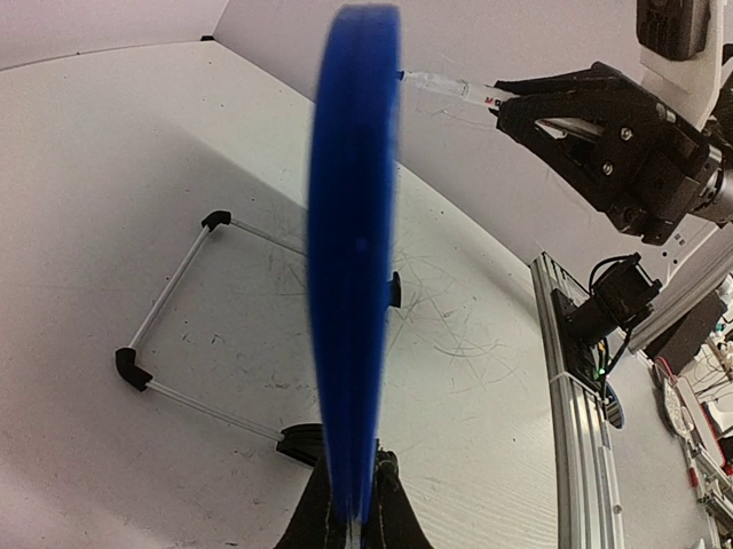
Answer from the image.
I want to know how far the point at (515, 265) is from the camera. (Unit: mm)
604 millimeters

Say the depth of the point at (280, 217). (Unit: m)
0.349 meters

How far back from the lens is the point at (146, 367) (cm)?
19.1 centimeters

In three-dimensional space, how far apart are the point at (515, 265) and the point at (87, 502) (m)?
0.623 meters

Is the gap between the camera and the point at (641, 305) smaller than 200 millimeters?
no

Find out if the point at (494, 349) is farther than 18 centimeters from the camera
yes

